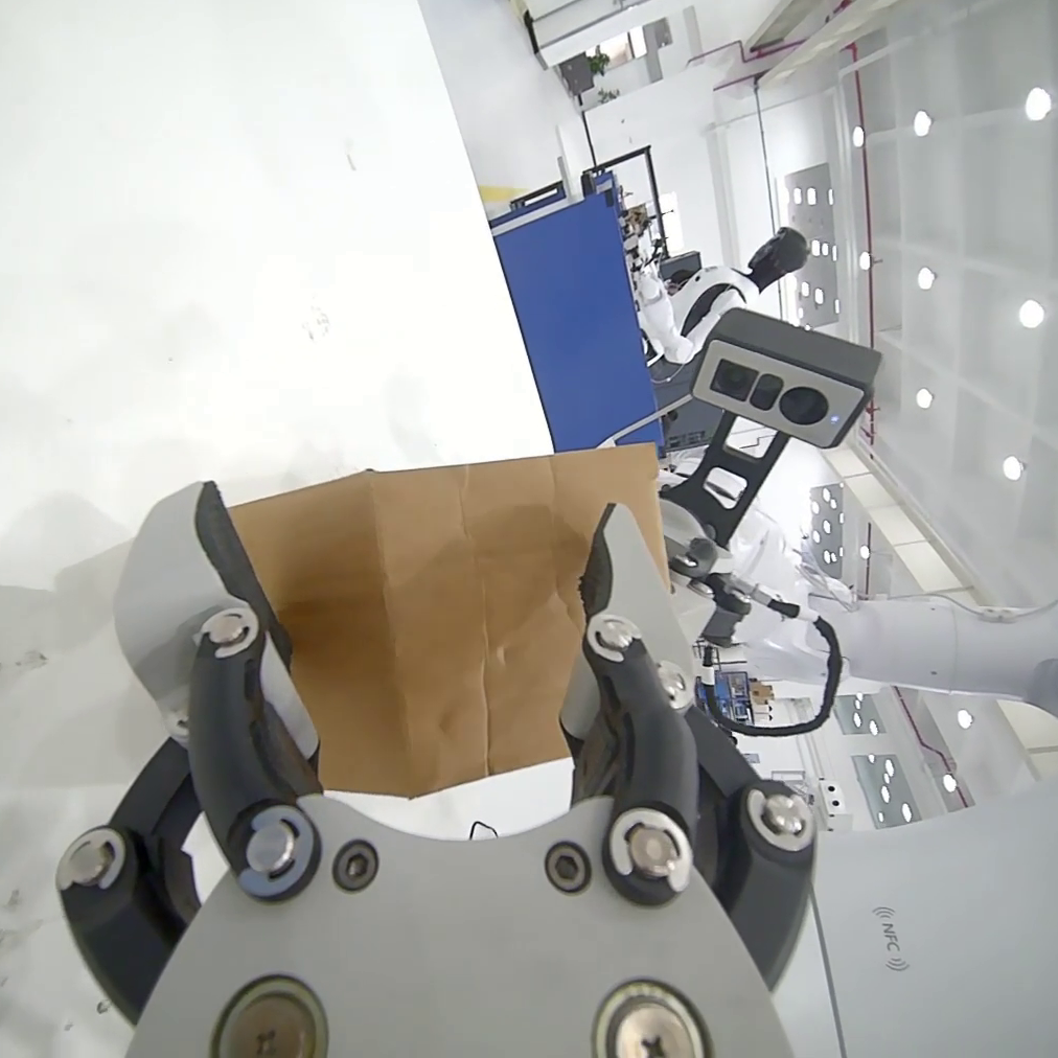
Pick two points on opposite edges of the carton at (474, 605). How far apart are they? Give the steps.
Real size ≈ 8.4 cm
Edges: (439, 469), (517, 769)
Size in pixels = √((517 - 439)² + (769 - 469)²) = 310 px
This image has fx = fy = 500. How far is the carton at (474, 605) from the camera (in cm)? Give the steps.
Distance from the camera = focal length × real size / size in pixels = 500 × 8.4 / 310 = 13.5 cm
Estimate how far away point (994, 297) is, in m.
4.61
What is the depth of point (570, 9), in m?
4.93
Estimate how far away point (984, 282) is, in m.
4.69
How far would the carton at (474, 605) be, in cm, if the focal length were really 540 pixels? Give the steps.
Distance from the camera = focal length × real size / size in pixels = 540 × 8.4 / 310 = 14.6 cm
